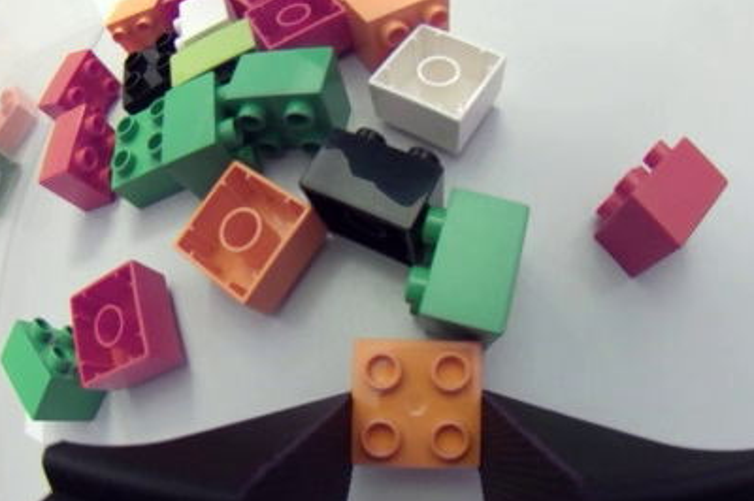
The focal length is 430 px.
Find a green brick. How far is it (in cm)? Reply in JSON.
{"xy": [470, 260], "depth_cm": 9.4}
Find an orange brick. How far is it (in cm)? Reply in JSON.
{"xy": [417, 400], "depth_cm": 9.9}
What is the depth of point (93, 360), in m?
0.107
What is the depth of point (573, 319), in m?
0.121
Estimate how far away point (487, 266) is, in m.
0.094
